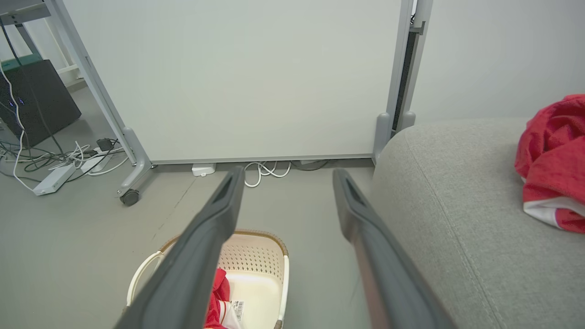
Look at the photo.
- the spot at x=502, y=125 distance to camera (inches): 15.6
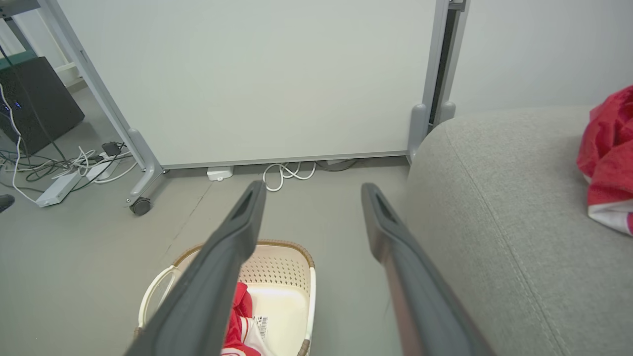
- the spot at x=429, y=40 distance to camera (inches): 23.4
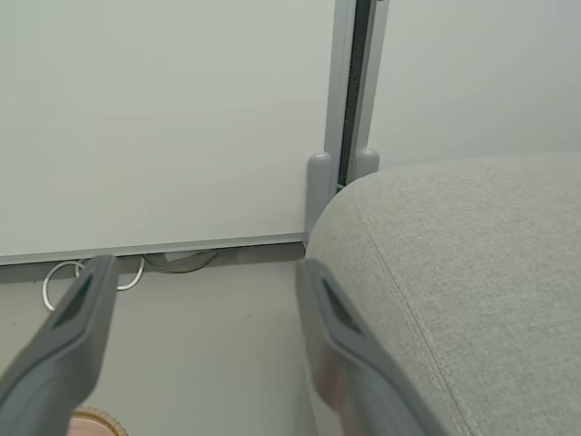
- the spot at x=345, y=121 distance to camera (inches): 31.1
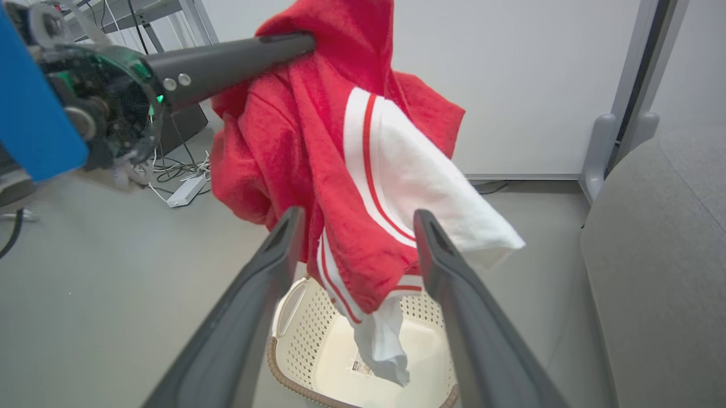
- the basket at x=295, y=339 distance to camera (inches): 19.2
